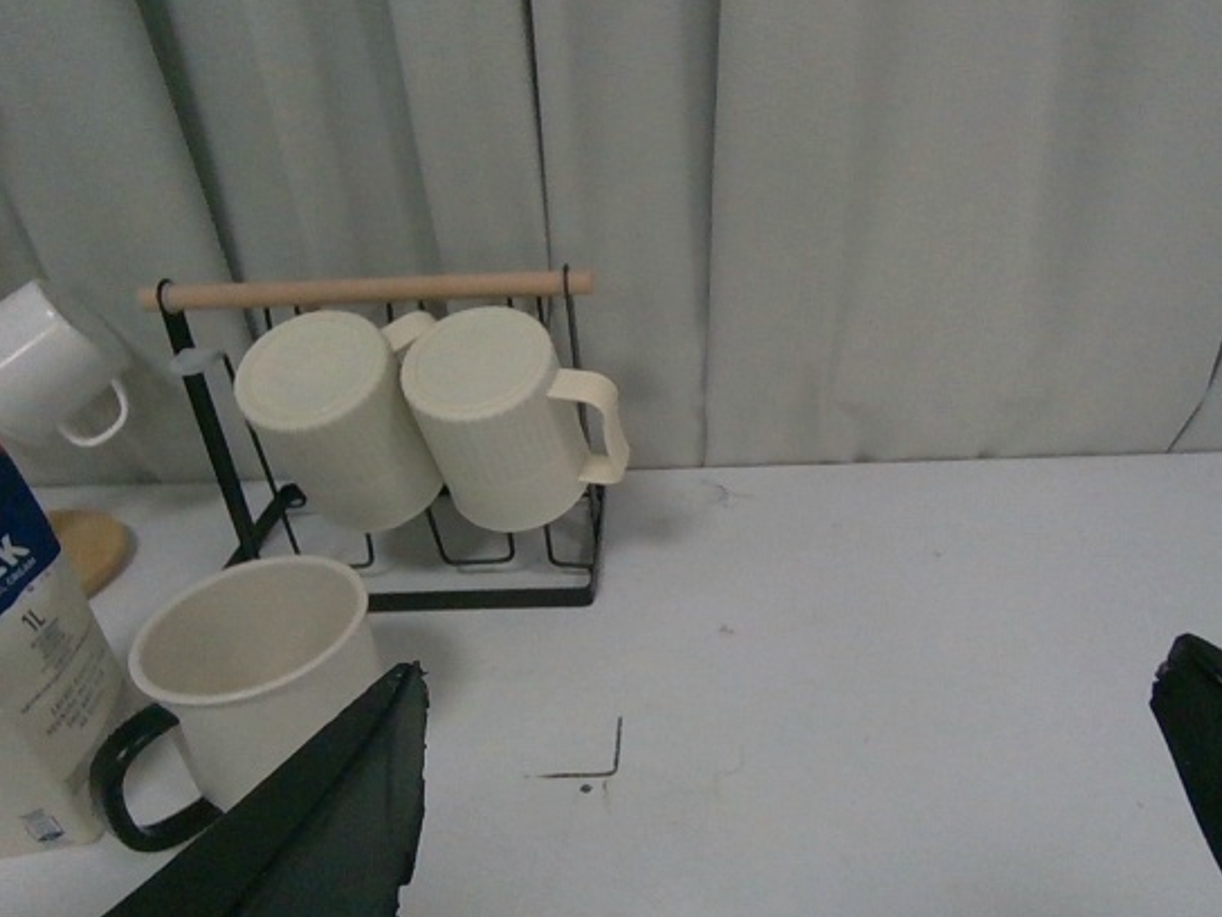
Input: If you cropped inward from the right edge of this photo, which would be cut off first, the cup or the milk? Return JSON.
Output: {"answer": "the cup"}
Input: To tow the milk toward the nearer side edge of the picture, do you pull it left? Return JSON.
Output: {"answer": "yes"}
